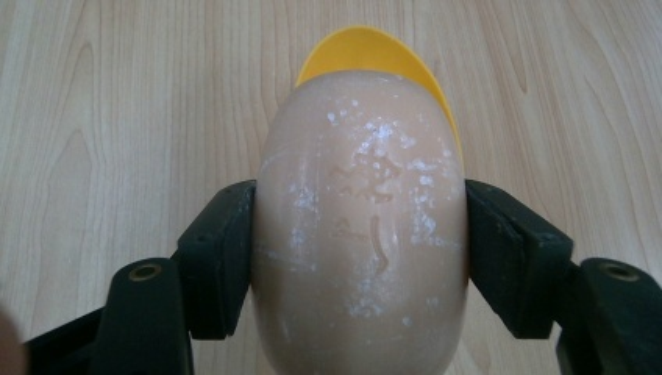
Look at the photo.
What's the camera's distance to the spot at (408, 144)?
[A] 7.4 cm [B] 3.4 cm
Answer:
[A]
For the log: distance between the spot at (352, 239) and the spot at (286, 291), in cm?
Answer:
1.8 cm
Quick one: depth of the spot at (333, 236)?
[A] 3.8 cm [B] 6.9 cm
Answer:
[B]
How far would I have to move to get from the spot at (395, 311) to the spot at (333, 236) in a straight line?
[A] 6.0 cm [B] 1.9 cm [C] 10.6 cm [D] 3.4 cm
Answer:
[B]
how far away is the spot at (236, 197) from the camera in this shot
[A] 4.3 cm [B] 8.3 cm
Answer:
[B]
